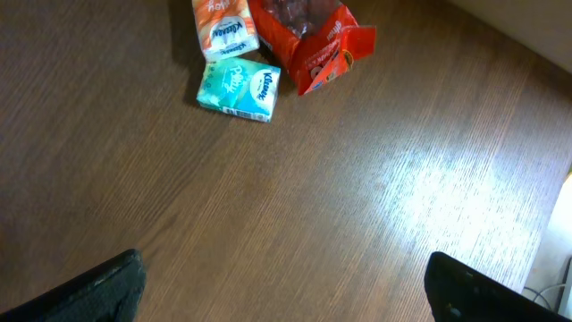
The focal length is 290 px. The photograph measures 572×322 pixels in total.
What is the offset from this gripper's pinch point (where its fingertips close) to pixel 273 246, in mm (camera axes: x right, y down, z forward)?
(-11, 55, 208)

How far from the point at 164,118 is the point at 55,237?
15.5 centimetres

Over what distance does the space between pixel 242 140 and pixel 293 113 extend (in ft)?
0.21

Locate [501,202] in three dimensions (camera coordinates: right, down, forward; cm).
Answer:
(25.8, 5.0, 33.9)

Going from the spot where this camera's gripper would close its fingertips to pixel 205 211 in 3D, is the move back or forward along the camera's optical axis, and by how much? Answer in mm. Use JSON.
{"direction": "forward", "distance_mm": 203}

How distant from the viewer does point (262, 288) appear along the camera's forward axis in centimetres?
29.7

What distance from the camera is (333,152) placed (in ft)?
1.05

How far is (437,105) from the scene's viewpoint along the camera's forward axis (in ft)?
1.12

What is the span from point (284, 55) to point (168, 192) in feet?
0.60

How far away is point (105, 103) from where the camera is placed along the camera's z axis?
0.30m

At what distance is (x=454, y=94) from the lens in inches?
13.66

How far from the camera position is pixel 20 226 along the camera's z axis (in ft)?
0.91

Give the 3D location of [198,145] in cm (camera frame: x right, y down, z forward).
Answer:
(-8.9, -1.5, 30.5)

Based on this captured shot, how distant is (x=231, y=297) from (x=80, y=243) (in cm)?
15.6

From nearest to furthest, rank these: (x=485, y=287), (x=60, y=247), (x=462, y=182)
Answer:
(x=485, y=287)
(x=60, y=247)
(x=462, y=182)

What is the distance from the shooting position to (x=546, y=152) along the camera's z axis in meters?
0.35

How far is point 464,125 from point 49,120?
456 mm

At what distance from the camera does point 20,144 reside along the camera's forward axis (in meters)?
0.28

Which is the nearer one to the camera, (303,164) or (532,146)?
(303,164)

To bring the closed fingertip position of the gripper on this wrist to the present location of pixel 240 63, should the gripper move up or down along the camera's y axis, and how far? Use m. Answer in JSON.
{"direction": "up", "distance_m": 0.129}

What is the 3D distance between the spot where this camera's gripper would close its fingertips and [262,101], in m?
0.21

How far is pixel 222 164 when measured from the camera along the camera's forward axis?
0.30 m

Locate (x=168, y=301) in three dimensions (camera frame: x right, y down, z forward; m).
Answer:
(-0.114, 0.140, 0.285)

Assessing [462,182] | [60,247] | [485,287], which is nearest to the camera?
[485,287]

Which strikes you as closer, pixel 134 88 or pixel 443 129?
pixel 134 88

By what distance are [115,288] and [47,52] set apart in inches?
12.99

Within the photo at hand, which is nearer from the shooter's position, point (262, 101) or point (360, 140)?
point (262, 101)
